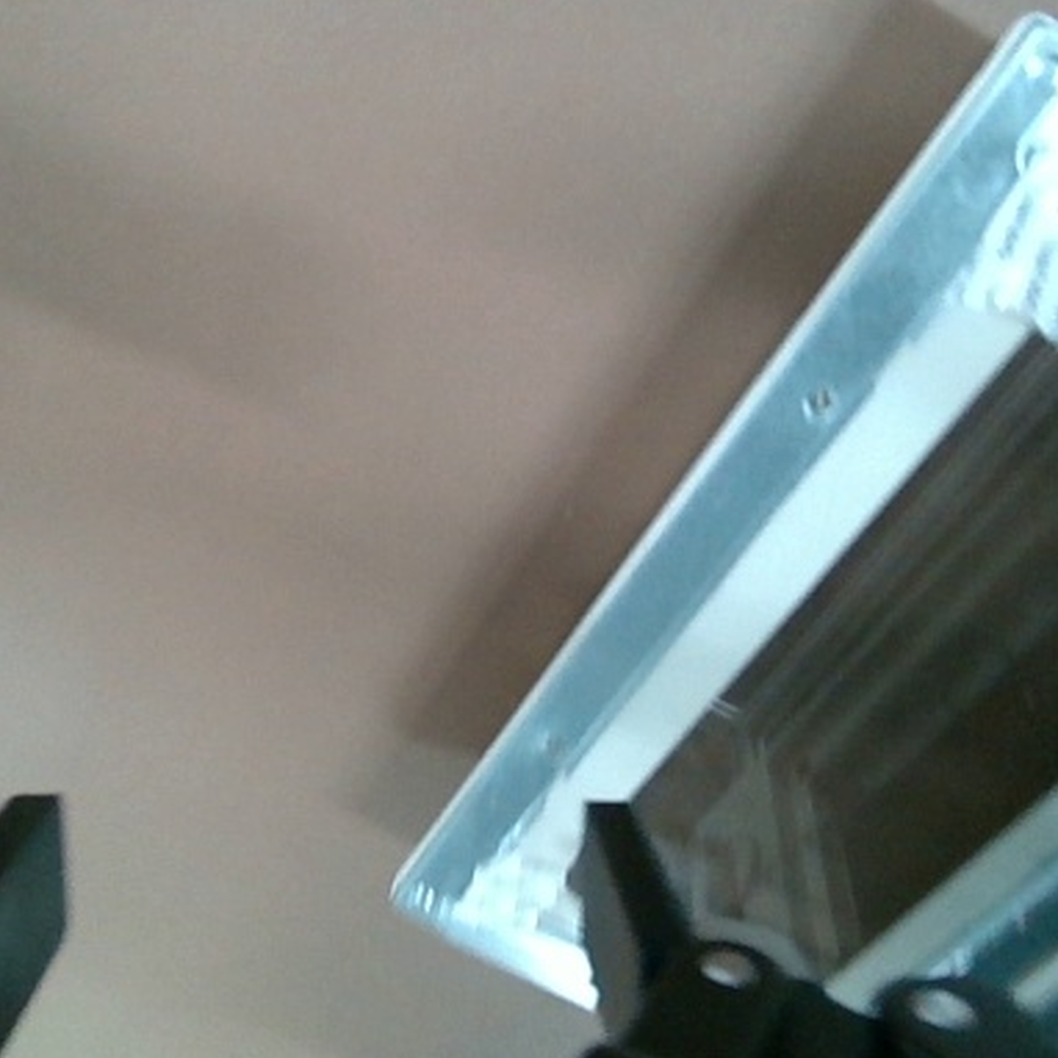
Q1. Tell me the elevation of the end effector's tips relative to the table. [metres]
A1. about 0.153 meters

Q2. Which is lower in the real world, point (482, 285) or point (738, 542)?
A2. point (482, 285)

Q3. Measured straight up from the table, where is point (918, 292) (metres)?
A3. about 0.037 meters

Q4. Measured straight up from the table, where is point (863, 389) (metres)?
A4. about 0.037 meters

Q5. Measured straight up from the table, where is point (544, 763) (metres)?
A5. about 0.036 meters

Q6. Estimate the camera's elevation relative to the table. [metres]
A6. about 0.262 meters

